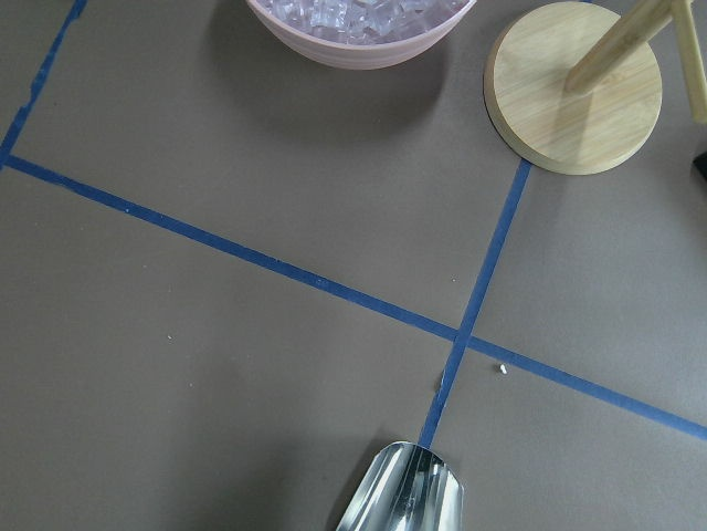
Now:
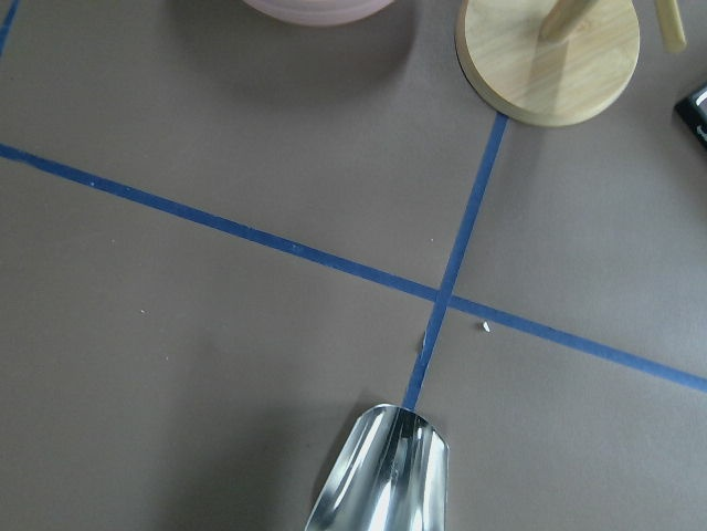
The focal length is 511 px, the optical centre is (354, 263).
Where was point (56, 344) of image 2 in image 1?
[83, 366]
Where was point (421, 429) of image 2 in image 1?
[437, 468]
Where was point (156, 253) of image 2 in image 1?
[184, 281]
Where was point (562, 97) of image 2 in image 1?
[586, 148]
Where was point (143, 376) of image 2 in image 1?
[165, 401]
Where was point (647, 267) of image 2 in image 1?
[663, 316]
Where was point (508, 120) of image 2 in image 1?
[532, 166]
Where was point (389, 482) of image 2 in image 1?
[404, 519]
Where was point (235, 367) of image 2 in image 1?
[256, 397]
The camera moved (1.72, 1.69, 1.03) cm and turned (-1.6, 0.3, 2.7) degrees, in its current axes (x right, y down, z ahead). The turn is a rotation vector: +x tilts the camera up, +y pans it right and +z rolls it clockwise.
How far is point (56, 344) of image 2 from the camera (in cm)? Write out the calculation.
Match in image 1: (83, 366)
Lens distortion: small
Corrected for the turn = (83, 366) rotated by (1.6, -0.3, -2.7) degrees = (86, 364)
Disparity in x = 86 - 56 = 30 px
Pixels from centre = 86 - 354 = -268 px
Depth = (focal length · move right - pixels from centre · move ahead) / disparity = (511 · 1.72 - (-268) · 1.03) / 30 = (878.92 - (-276.04)) / 30 = 1154.96 / 30 = 38.5 cm
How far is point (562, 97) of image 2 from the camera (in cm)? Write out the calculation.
Match in image 1: (586, 148)
Lens distortion: small
Corrected for the turn = (586, 148) rotated by (1.6, -0.3, -2.7) degrees = (578, 122)
Disparity in y = 122 - 97 = 25 px
Pixels from centre = 122 - 263 = -141 px
Depth = (focal length · move down - pixels from centre · move ahead) / disparity = (511 · 1.69 - (-141) · 1.03) / 25 = (863.59 - (-145.23)) / 25 = 1008.82 / 25 = 40.4 cm
